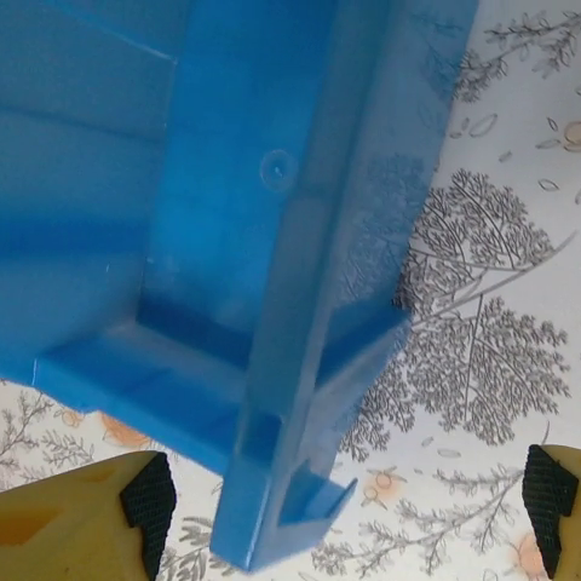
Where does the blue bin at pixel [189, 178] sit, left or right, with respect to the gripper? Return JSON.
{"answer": "left"}

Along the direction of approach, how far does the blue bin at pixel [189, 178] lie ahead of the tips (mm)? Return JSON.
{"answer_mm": 152}

